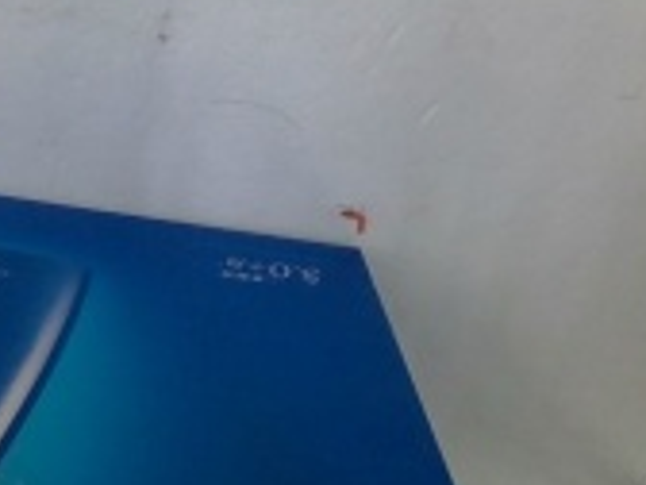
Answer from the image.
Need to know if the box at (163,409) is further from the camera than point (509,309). no
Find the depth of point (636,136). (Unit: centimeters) 30.5 centimeters
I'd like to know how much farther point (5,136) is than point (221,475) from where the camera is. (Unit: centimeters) 9.5 centimeters
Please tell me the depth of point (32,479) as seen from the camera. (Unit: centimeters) 16.0 centimeters
